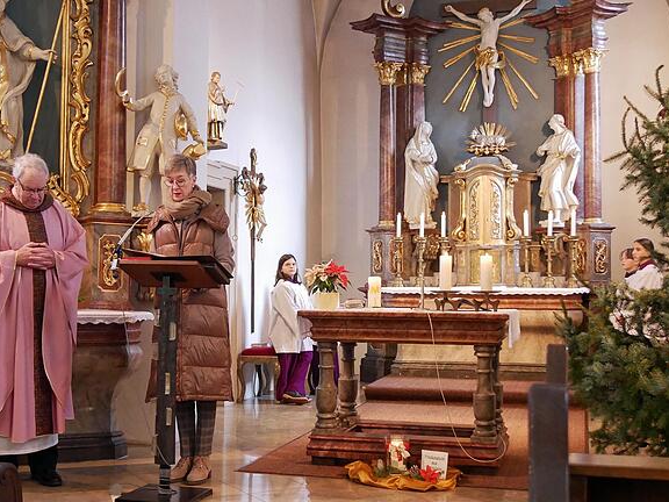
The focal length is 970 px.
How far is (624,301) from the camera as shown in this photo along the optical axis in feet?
12.0

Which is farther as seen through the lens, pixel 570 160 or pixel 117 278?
pixel 570 160

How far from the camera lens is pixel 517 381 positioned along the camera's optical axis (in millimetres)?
10069

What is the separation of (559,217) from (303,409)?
16.6 feet

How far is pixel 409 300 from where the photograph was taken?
1228 cm

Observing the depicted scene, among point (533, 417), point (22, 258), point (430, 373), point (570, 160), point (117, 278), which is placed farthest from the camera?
point (570, 160)

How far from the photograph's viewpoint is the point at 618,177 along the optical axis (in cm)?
1334

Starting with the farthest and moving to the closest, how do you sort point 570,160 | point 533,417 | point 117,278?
point 570,160, point 117,278, point 533,417

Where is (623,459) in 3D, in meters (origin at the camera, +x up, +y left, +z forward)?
(-0.48, -0.67, 2.23)

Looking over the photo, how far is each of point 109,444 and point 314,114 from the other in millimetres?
8903

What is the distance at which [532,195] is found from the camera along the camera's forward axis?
13.3 metres

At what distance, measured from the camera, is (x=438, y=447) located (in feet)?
19.3

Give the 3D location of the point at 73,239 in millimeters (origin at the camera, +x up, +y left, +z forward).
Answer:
(64, 1523, 5639)

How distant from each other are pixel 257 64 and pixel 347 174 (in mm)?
3148

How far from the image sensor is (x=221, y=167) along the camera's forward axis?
1069 cm

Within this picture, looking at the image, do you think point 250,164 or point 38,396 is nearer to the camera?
point 38,396

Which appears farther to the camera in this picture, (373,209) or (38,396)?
(373,209)

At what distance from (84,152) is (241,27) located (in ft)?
16.0

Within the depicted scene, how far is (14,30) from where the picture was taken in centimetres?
684

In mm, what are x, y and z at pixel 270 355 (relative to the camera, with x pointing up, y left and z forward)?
(-1152, 714, 10708)

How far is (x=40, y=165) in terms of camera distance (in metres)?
5.30

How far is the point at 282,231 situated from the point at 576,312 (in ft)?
13.0

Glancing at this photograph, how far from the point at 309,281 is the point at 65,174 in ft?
6.61
